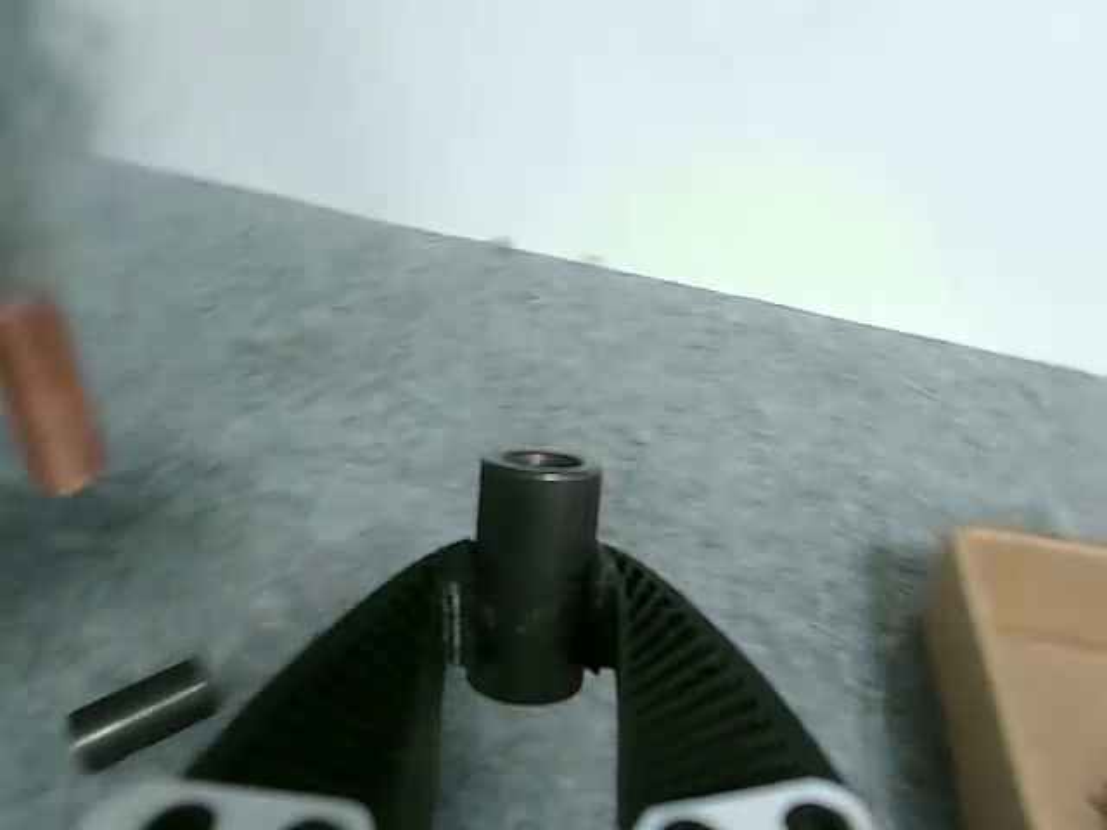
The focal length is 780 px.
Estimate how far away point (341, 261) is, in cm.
47.1
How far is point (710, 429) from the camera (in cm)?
35.1
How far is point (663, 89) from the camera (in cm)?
42.3
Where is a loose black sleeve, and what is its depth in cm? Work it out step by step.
Pixel: (140, 713)
Edges: (126, 685), (155, 743)
Apparent size = √((155 - 126)² + (743 - 685)²) = 65 px
Real size ≈ 1.7 cm
Depth = focal length × real size / apparent size = 780 × 1.7 / 65 = 20.4 cm
